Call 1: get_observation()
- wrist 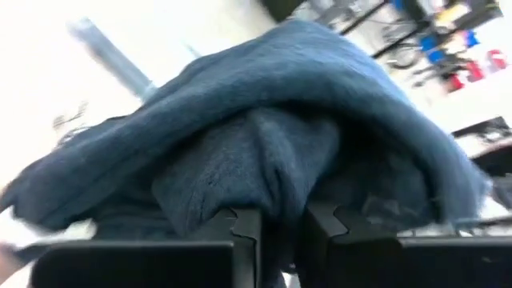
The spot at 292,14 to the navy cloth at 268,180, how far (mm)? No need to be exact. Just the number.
2674

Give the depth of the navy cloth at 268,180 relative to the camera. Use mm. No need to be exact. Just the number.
76

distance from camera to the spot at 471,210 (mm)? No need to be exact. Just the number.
86

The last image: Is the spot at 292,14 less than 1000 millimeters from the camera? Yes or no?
no

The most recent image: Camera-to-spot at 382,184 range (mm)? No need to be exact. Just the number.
94

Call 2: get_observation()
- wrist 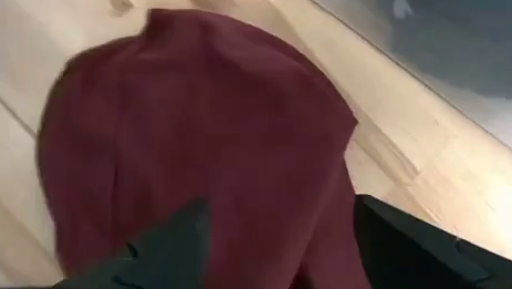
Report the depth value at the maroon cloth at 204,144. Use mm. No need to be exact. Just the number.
181

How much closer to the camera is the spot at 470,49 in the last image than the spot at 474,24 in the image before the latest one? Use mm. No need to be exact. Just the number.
2045

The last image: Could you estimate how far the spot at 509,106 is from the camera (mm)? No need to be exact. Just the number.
213

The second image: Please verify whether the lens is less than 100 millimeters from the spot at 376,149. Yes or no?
no

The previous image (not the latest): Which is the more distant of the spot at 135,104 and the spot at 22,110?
spot at 135,104

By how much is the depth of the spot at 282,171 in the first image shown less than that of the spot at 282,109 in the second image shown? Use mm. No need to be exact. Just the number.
105

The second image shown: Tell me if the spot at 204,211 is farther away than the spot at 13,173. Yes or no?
no

